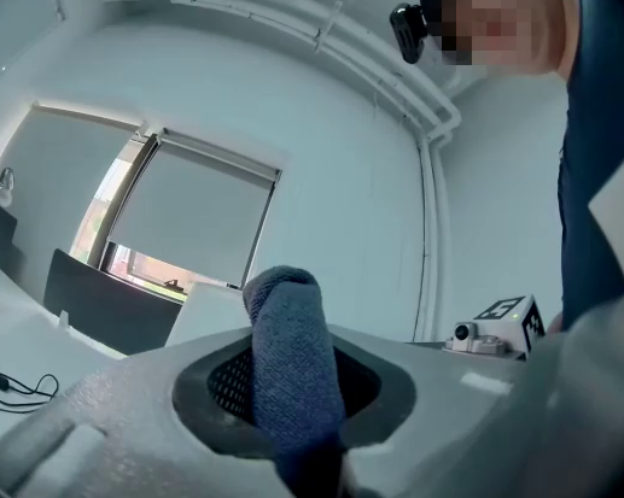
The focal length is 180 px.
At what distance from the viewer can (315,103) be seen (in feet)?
3.162

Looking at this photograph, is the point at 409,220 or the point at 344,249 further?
the point at 409,220

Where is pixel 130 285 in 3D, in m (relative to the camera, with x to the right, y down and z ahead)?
(-0.579, 0.130, 0.427)

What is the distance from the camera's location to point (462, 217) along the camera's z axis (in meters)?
1.185

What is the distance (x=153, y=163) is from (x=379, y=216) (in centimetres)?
129.6

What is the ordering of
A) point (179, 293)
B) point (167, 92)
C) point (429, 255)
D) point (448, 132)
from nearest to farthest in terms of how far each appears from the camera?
point (167, 92), point (179, 293), point (429, 255), point (448, 132)

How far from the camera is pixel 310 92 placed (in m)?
0.966

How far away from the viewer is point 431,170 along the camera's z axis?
1.333 meters

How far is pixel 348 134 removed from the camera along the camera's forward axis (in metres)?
1.030

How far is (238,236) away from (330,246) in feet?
1.480

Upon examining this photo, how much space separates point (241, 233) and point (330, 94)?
1139 mm

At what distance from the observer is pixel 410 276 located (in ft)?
3.595

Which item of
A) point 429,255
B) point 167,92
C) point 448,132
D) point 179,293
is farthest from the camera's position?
point 448,132

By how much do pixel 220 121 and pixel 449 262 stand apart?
167.0cm

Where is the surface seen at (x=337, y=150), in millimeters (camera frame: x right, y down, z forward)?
(154, -571, 966)

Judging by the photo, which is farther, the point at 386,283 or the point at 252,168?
the point at 386,283

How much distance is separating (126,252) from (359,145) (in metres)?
1.655

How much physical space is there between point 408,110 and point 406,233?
3.822 ft

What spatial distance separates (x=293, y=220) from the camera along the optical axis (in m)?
0.791

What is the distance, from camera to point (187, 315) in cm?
16.8

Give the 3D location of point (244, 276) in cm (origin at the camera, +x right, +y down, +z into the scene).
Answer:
(-32.6, 13.9, 84.6)

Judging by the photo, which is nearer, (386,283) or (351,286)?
(351,286)

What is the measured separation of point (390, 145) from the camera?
3.987 ft
